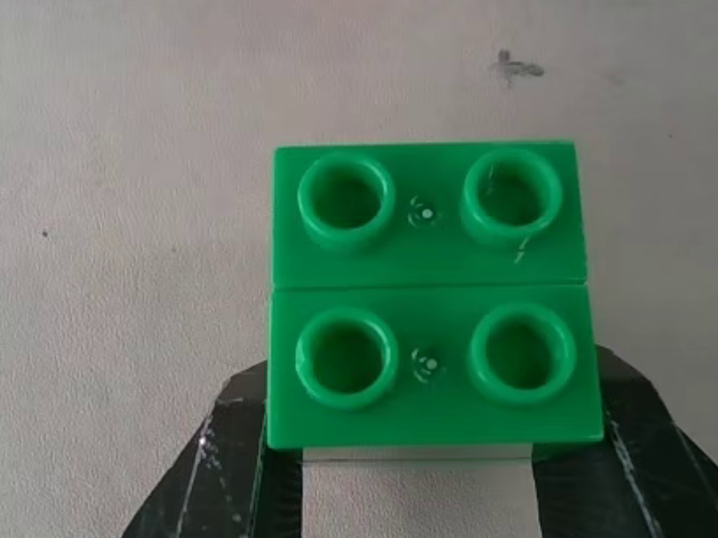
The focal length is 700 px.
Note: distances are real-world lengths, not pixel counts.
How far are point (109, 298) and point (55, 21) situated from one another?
5.5cm

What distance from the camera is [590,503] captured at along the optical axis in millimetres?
73

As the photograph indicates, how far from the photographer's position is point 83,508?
10.5 cm

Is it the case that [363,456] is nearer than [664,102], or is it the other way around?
[363,456]

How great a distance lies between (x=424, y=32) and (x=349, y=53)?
1.5 cm

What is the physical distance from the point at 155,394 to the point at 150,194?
0.116ft

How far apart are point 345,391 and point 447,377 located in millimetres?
11

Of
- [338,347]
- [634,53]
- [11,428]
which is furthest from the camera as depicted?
[634,53]

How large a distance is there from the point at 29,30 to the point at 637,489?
0.421 feet

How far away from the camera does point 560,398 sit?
0.071m

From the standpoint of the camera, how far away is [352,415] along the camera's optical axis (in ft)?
0.231

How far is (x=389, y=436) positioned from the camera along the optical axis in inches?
2.72

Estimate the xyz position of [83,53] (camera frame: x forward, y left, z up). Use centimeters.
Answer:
(13.0, 5.1, 3.9)

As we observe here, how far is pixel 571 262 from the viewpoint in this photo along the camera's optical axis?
2.96 inches

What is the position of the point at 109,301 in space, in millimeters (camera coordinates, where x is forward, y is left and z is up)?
(116, 42, -6)

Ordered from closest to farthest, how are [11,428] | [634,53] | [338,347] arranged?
1. [338,347]
2. [11,428]
3. [634,53]

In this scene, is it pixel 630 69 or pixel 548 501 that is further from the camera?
pixel 630 69

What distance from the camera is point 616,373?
81mm

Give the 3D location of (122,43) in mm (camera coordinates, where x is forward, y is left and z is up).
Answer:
(130, 44, 41)

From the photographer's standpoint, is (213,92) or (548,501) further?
(213,92)

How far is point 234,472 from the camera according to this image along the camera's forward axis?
68 millimetres

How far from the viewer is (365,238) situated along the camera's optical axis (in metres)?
0.074
